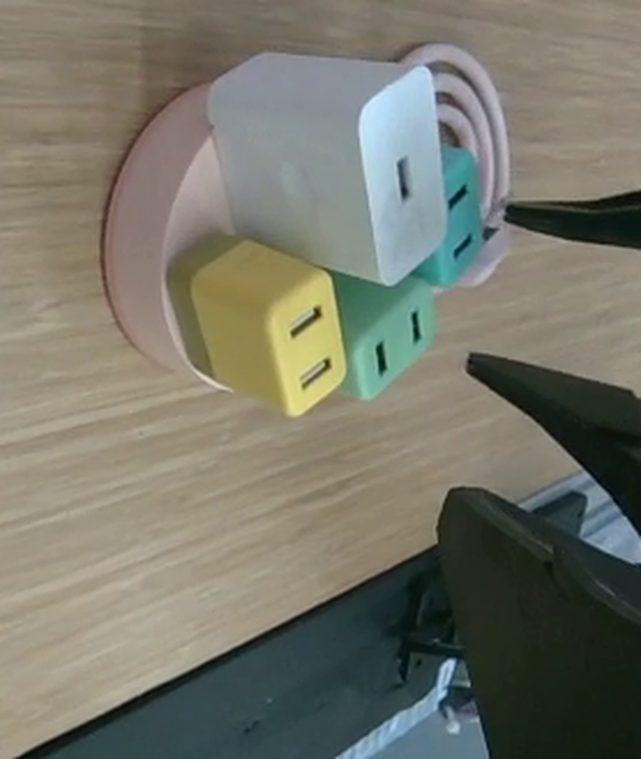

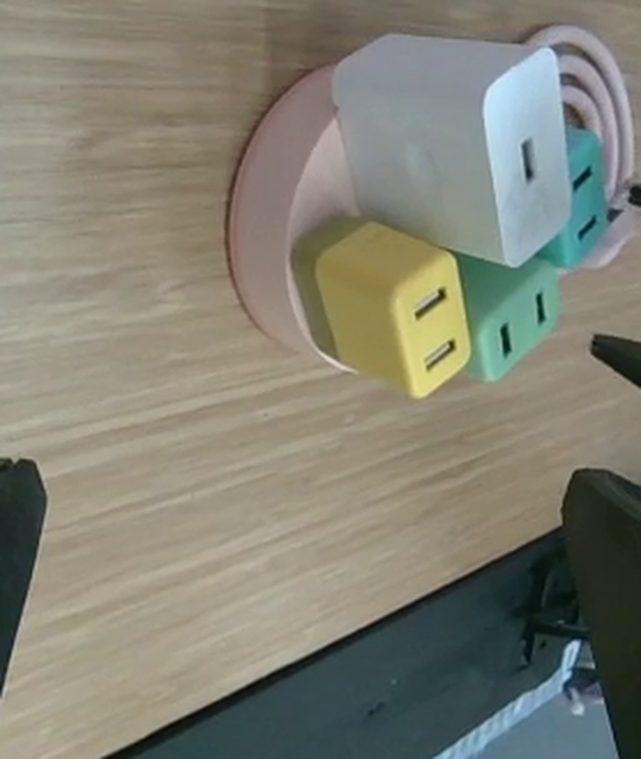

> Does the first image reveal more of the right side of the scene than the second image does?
yes
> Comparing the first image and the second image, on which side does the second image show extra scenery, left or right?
left
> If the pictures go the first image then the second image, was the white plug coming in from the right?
no
